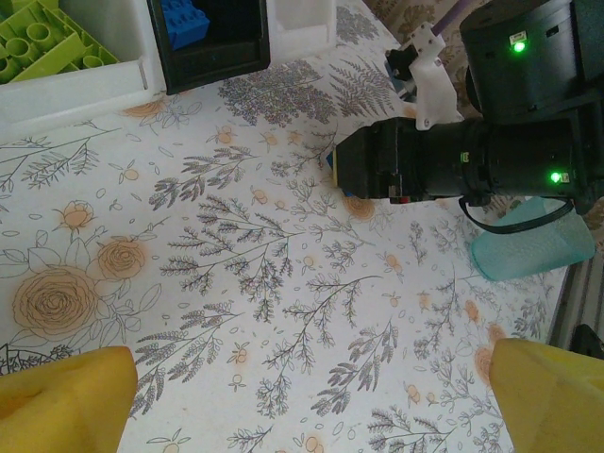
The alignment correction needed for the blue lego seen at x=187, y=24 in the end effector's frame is 111 millimetres to the left and 93 millimetres up.
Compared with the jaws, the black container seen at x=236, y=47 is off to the left.
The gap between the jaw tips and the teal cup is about 340 millimetres.
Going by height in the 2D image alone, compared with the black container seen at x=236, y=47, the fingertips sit lower.
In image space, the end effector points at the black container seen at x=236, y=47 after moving up.
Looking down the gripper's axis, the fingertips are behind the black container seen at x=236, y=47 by 287 millimetres.
